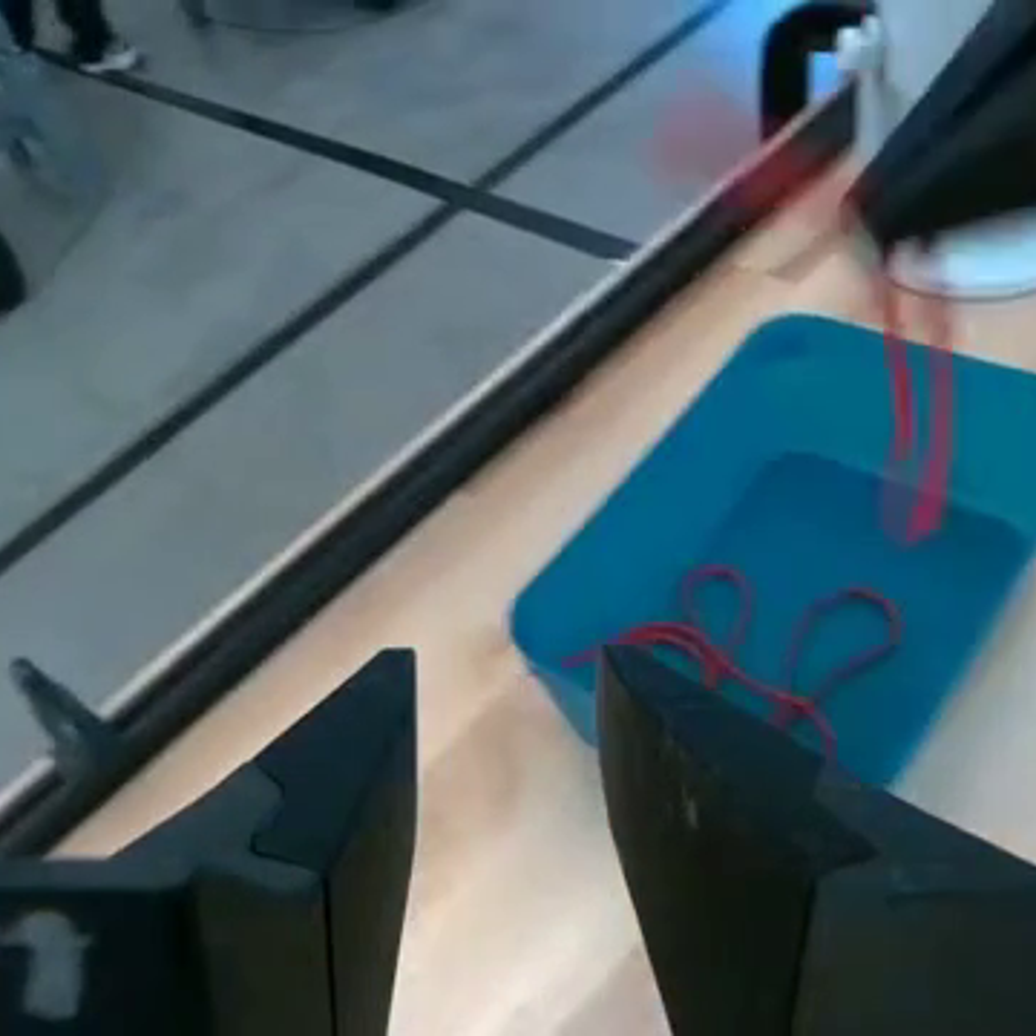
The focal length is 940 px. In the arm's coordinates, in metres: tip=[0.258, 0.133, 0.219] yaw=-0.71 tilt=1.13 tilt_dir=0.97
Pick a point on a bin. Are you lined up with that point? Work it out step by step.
Bin: at (611, 588)
Spot straight below the gripper: below the image
Gap right in the image ≈ 0.015 m
Gap up in the image ≈ 0.168 m
Image right, in the arm's axes = (cos(yaw), sin(yaw)) = (cos(-0.71), sin(-0.71)) = (0.758, -0.652)
Image up, in the arm's axes = (-sin(yaw), cos(yaw)) = (0.652, 0.758)
Move = gap right · image right + gap up · image up = 0.015 · (0.758, -0.652) + 0.168 · (0.652, 0.758) = (0.121, 0.118) m
New position = tip + move = (0.258, 0.133) + (0.121, 0.118) = (0.379, 0.251) m
Length of the move = √(0.121² + 0.118²) = 0.169 m
Lined up (within 0.02 m)? 0.169 ≥ 0.02, so no
